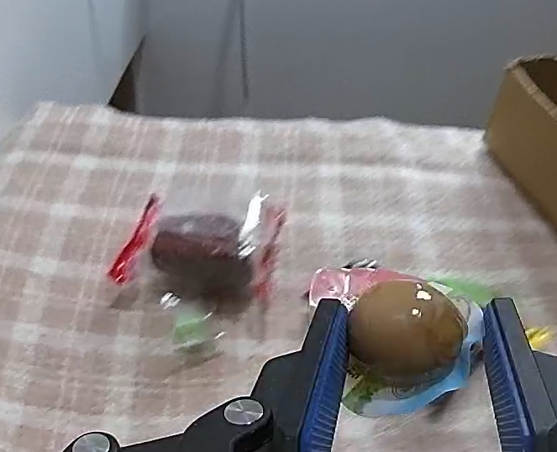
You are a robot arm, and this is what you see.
nearer of the point at (400,198) and the small green sweet @ (191,333): The small green sweet @ (191,333).
range to the point at (320,449): 3 inches.
the point at (200,323) camera range: 9 inches.
the point at (75,328) distance to camera: 9 inches.
measured depth of the point at (303,32): 28 inches.
